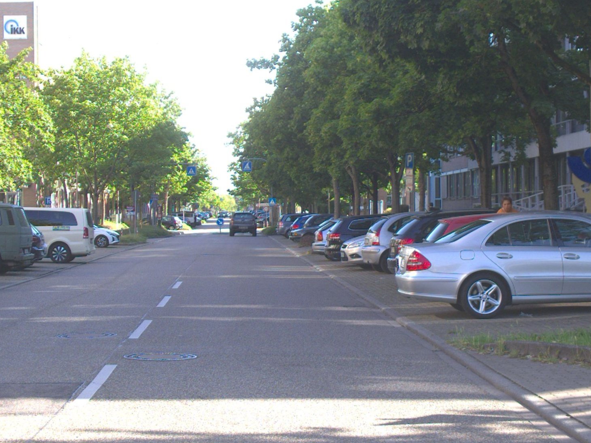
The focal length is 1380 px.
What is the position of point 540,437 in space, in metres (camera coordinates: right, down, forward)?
(1.73, 1.51, 9.82)

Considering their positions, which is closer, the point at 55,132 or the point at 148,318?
the point at 148,318

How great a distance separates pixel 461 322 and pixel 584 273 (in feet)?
6.08

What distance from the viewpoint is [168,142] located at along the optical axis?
74.3 metres

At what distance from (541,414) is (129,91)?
222ft

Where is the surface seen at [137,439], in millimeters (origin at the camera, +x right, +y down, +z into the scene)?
(-1070, 1471, 9352)

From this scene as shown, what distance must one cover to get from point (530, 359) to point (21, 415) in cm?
575

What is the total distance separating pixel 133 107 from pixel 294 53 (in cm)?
1402

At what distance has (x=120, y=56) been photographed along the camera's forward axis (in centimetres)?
7709

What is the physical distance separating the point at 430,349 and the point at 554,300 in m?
3.95

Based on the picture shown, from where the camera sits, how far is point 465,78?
114 ft

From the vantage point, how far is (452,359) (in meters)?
15.1

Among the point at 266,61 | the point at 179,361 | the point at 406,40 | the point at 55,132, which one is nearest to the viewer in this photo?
the point at 179,361

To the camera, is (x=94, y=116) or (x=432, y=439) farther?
(x=94, y=116)

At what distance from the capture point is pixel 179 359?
14684mm

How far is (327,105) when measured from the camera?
51316 mm

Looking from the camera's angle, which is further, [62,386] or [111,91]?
[111,91]

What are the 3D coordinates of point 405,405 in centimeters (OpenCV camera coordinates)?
(89, 149, 1132)

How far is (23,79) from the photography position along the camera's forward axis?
7045 centimetres

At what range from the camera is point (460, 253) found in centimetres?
1947

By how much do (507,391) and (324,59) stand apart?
1447 inches

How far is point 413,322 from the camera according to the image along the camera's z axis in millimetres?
19886

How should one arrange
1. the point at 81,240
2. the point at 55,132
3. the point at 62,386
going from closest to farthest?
1. the point at 62,386
2. the point at 81,240
3. the point at 55,132
